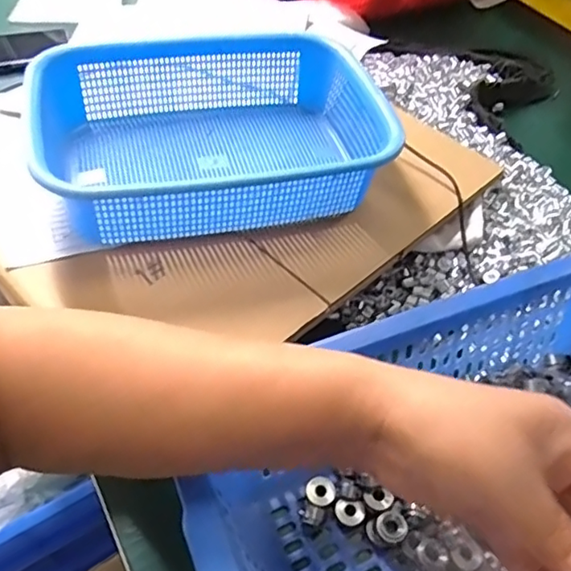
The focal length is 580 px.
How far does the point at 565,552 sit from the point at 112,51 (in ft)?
1.635

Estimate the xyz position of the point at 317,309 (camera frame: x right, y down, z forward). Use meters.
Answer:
(0.024, 0.018, 0.433)

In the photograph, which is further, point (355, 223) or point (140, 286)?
point (355, 223)

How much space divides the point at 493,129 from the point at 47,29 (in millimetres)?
620

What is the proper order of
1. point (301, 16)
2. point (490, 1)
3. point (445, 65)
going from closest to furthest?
point (301, 16), point (445, 65), point (490, 1)

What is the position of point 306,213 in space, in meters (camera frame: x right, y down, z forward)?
(0.018, -0.059, 0.478)

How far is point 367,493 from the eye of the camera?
39.1cm

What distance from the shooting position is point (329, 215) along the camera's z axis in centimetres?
49.4

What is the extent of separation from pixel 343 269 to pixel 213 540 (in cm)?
23.4

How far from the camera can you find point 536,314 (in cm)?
42.2

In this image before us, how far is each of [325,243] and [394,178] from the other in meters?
0.095

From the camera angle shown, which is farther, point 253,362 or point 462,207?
point 462,207

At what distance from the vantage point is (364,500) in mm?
393

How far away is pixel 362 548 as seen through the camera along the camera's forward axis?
0.387m

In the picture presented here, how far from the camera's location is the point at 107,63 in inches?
20.36

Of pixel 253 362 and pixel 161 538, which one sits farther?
pixel 161 538

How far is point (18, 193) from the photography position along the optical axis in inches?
26.37

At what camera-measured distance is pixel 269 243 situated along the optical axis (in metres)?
0.475

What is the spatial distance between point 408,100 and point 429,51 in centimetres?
14.2

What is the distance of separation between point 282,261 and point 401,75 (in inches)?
14.62

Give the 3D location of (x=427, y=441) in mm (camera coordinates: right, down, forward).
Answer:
(60, 66, 245)

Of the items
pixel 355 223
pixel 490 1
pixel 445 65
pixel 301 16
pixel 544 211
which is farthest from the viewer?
pixel 490 1

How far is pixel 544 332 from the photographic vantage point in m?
0.431
